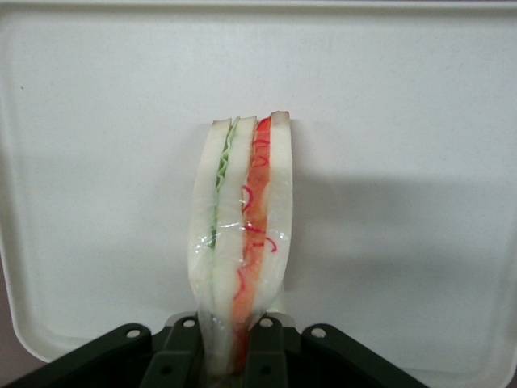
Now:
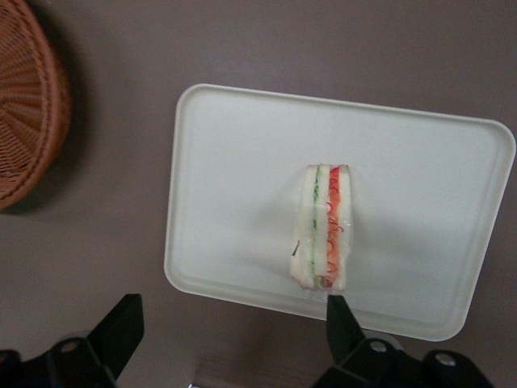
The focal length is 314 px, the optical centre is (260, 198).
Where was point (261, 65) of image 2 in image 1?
out of view
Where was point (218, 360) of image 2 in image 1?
out of view
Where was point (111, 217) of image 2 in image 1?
out of view
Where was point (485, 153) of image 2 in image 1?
out of view
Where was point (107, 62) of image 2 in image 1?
out of view
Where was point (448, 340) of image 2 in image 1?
out of view
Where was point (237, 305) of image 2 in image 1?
hidden
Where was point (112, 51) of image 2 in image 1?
out of view
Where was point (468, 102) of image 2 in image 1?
out of view
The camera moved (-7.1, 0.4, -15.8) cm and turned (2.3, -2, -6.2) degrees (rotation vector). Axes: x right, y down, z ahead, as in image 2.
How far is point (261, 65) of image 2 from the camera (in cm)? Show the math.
Match in image 1: out of view, so can't triangulate
Depth ≈ 35.9 cm
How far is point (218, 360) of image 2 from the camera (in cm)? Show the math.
Match in image 1: out of view, so can't triangulate
Depth ≈ 43.9 cm
